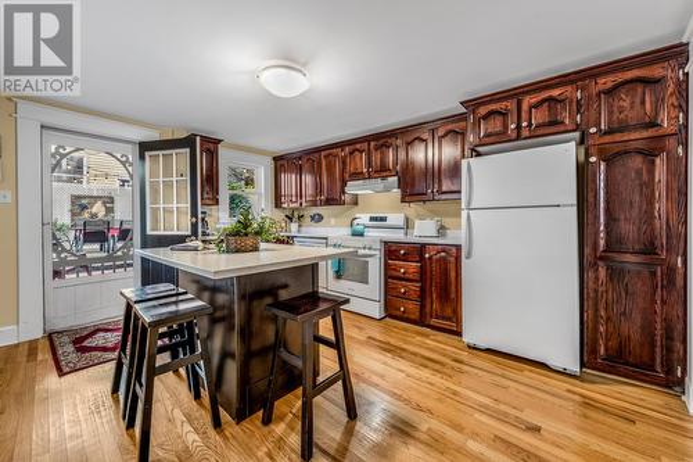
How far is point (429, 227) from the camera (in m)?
3.545
